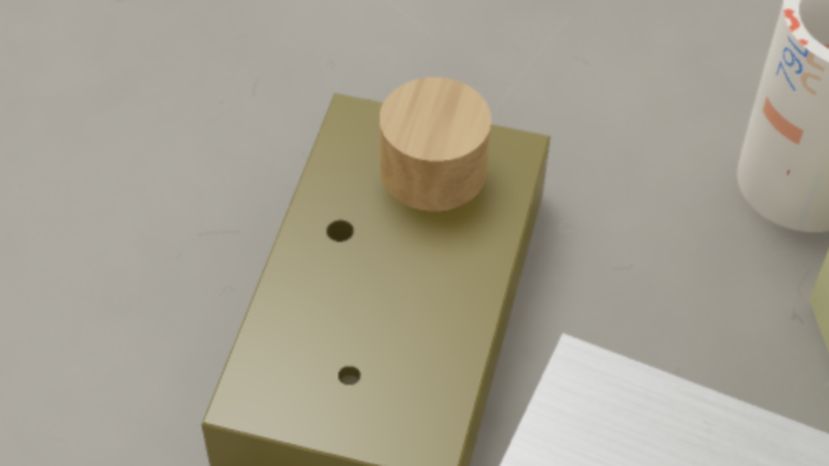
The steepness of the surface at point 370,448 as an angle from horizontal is 0°.
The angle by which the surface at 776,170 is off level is 89°.
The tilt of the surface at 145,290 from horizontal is 0°.
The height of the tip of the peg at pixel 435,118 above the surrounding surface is 2 cm.
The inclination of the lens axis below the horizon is 53°.
